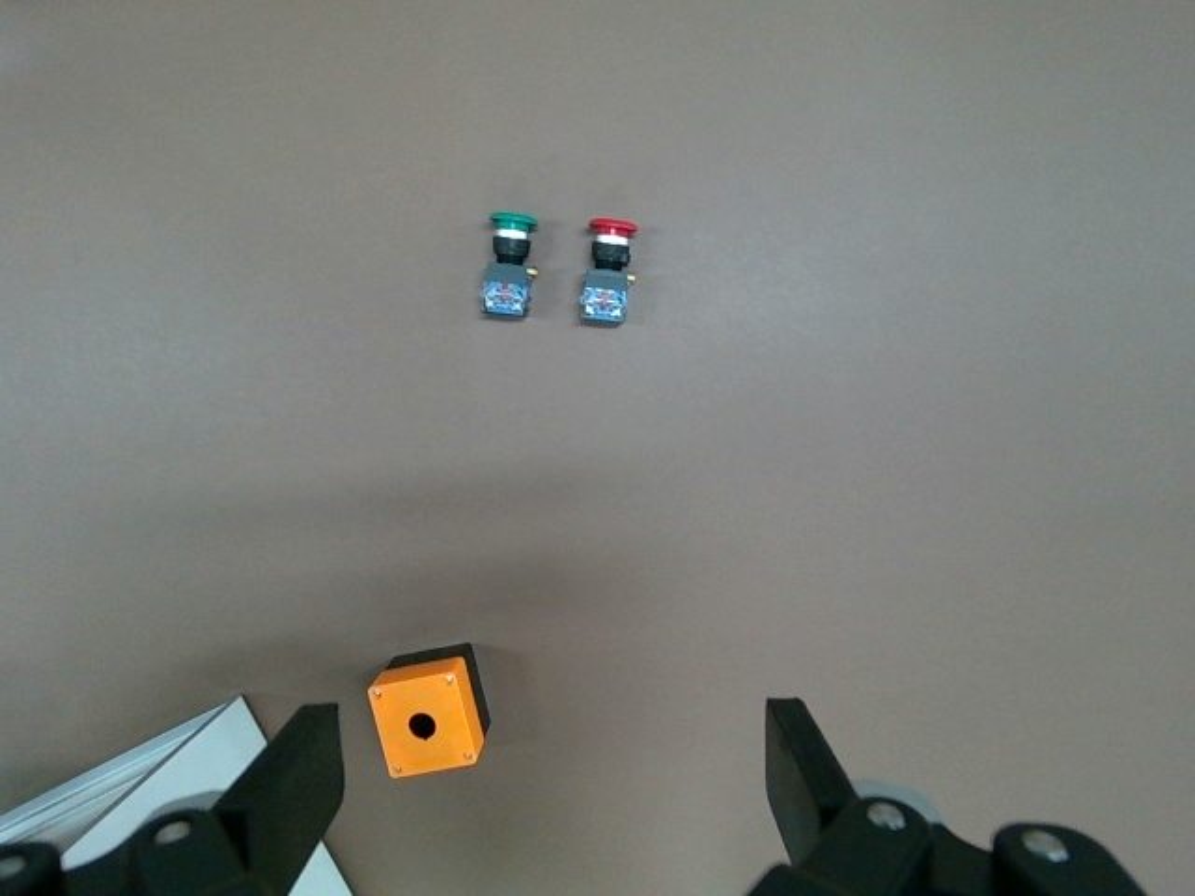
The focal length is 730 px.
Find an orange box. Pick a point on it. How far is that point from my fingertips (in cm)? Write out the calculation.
Where the fingertips would meet: pixel (554, 714), depth: about 16.4 cm
Orange box: pixel (430, 699), depth: about 56.9 cm
Forward = object depth - fingertip depth = 56.9 - 16.4 = 40.5 cm
Right of the fingertips: about -12.5 cm
Down from the fingertips: about 13.6 cm
Distance = sqrt(forward^2 + right^2 + down^2) = sqrt(40.5^2 + (-12.5)^2 + 13.6^2) = 44.5 cm
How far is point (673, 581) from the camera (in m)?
0.613
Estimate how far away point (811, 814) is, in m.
0.116
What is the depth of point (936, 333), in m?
0.579
